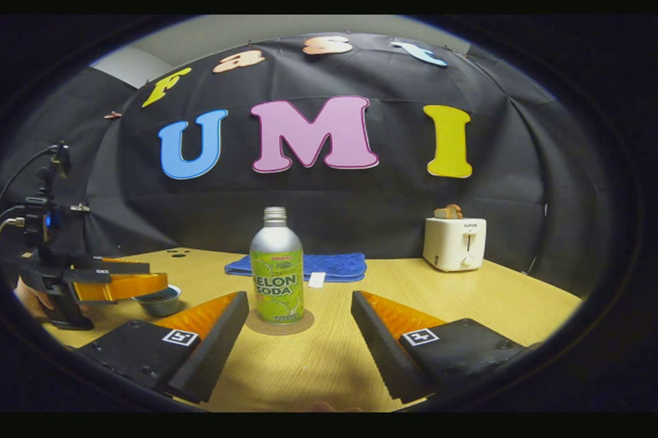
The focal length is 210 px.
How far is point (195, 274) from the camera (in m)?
0.46
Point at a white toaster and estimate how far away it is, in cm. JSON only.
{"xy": [454, 242], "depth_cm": 37.7}
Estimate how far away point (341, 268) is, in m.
0.45
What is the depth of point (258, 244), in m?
0.24
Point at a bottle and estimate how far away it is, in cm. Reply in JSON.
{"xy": [277, 271], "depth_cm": 23.5}
